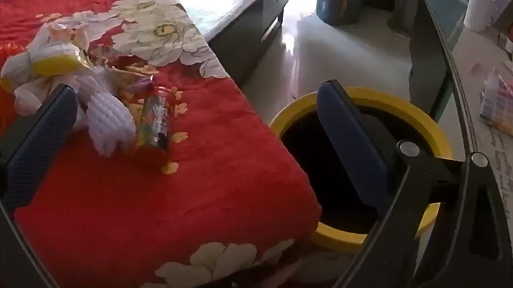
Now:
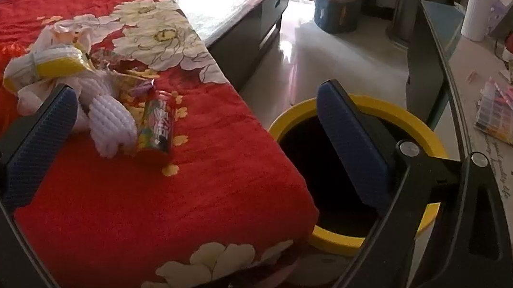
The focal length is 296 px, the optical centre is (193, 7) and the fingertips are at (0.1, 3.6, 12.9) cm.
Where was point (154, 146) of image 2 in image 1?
[153, 143]
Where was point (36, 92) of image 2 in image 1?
[33, 91]
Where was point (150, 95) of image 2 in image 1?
[149, 92]
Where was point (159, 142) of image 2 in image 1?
[157, 140]
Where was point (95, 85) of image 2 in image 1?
[93, 82]
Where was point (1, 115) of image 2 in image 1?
out of view
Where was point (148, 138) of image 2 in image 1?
[147, 135]
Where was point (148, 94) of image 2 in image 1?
[147, 91]
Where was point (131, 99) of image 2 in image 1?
[130, 95]
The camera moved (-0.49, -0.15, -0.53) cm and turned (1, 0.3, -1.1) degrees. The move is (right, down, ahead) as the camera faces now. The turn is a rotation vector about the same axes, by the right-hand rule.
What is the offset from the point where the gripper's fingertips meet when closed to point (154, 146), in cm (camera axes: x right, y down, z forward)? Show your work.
Match in image 1: (153, 143)
Lens distortion: too large to triangulate
Depth ≈ 23.8 cm
Right of the camera ≈ -3.4 cm
Down from the camera ≈ 12.2 cm
Offset = (right, down, depth) − fingertips = (-3.4, 12.2, 23.8) − (0.1, 3.6, 12.9) = (-3.5, 8.6, 10.9) cm
Would closing now pinch that exact spot? no
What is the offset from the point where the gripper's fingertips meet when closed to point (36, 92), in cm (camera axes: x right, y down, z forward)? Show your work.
Match in image 1: (33, 91)
Lens distortion: too large to triangulate
Depth ≈ 25.7 cm
Right of the camera ≈ -15.7 cm
Down from the camera ≈ 8.5 cm
Offset = (right, down, depth) − fingertips = (-15.7, 8.5, 25.7) − (0.1, 3.6, 12.9) = (-15.8, 4.9, 12.8) cm
Would closing now pinch that exact spot? no
